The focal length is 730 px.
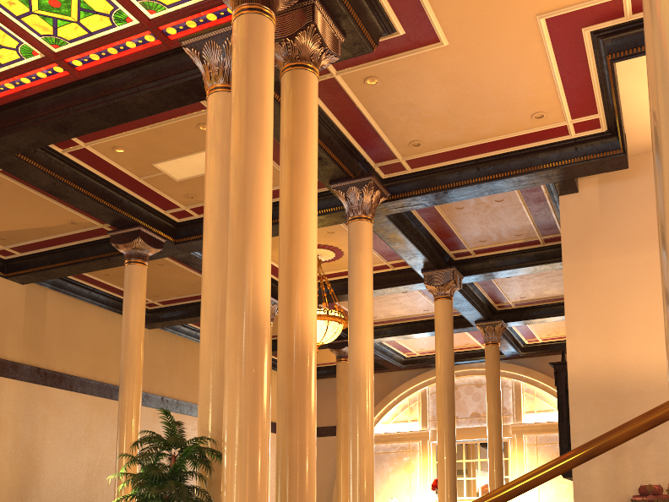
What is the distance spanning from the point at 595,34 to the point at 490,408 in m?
10.5

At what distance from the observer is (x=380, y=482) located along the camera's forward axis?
72.8 ft

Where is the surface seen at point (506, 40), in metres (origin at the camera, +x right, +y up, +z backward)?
(1.80, 2.17, -8.38)

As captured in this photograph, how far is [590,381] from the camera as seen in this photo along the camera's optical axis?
10.1 meters

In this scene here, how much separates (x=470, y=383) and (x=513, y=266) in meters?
8.79

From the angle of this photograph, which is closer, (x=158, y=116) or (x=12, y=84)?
(x=12, y=84)

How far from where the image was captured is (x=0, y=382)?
13.8m

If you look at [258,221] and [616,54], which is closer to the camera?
[258,221]

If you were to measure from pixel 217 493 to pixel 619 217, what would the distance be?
7223 millimetres

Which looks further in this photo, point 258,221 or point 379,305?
point 379,305

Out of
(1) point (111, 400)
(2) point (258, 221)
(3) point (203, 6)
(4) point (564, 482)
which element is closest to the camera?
(2) point (258, 221)

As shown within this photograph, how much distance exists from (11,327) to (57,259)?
1.74 meters

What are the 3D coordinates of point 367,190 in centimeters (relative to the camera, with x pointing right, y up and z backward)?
(45, 80, -1054)

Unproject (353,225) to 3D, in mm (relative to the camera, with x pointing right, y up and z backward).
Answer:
(261, 335, -10522)

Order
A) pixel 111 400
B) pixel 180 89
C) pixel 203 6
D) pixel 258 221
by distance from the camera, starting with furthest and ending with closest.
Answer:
pixel 111 400, pixel 180 89, pixel 203 6, pixel 258 221

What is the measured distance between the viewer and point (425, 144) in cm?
1038

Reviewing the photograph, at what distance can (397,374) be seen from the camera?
23270 millimetres

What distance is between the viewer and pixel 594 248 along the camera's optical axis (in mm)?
10697

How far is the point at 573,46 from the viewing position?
8472mm

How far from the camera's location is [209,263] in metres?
7.01

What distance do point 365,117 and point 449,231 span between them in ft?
13.3

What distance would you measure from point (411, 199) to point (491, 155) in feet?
4.27

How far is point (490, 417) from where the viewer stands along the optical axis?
1684 cm
